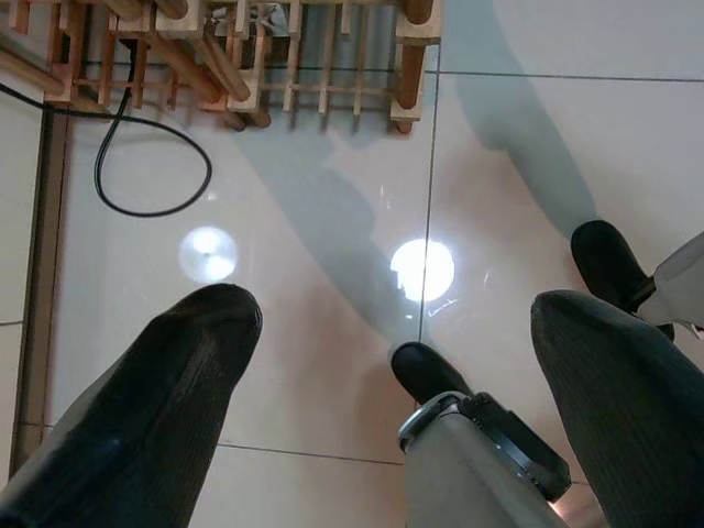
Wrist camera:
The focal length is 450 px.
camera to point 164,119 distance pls About 69.1 cm.
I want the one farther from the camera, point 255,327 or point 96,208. Point 96,208.
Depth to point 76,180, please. It's 70.7 cm away.
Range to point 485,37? Depth: 65.5 cm.
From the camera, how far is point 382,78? About 68.2 cm from the camera.
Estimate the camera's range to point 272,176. Somewhere near 68.8 cm.
